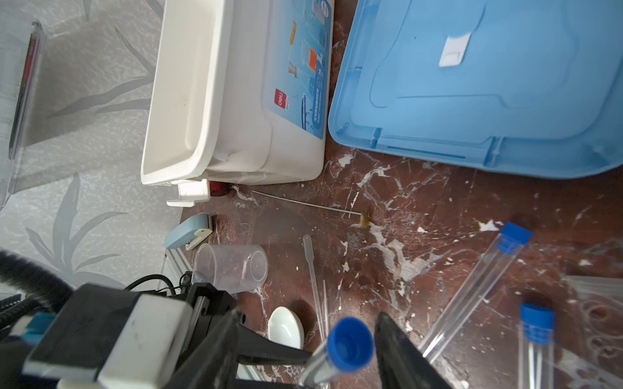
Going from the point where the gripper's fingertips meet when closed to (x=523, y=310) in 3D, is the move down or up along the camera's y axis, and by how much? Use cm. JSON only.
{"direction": "down", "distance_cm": 2.4}

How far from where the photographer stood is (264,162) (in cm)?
22.5

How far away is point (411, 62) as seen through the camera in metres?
0.232

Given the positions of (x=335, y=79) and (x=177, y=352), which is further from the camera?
(x=335, y=79)

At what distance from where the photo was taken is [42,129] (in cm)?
50.4

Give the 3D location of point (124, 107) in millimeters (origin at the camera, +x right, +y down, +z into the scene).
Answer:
(-480, -223, 588)

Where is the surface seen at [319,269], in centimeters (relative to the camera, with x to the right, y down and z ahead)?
(2.1, 9.1, 29.2)

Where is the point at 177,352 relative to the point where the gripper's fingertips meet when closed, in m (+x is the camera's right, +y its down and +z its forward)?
(-0.055, 0.015, 0.003)

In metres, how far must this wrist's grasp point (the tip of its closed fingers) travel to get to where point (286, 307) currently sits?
0.256

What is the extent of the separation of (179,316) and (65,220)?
732mm

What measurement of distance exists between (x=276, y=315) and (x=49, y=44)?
719mm

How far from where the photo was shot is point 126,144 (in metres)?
0.612

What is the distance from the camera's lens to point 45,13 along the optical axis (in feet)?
1.530

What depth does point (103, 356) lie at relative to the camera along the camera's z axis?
8.3 centimetres

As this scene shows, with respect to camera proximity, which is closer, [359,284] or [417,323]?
[417,323]

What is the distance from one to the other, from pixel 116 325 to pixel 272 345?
3.95 inches

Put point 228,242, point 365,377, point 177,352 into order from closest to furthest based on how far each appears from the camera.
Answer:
point 177,352 < point 365,377 < point 228,242

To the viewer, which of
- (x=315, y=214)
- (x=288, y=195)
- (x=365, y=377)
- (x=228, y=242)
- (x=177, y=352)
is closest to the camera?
(x=177, y=352)

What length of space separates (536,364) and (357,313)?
14.0 centimetres

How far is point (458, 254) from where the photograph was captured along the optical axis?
19.0 cm

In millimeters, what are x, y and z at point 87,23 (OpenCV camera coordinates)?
(-500, -376, 509)

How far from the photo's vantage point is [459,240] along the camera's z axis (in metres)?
0.191

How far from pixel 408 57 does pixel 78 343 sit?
315mm

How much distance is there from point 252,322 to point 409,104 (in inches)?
15.17

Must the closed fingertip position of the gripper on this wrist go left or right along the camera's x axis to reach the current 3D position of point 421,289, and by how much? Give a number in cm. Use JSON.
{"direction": "right", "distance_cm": 11.2}

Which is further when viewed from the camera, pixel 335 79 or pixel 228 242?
pixel 228 242

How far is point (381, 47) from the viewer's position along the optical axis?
0.259 m
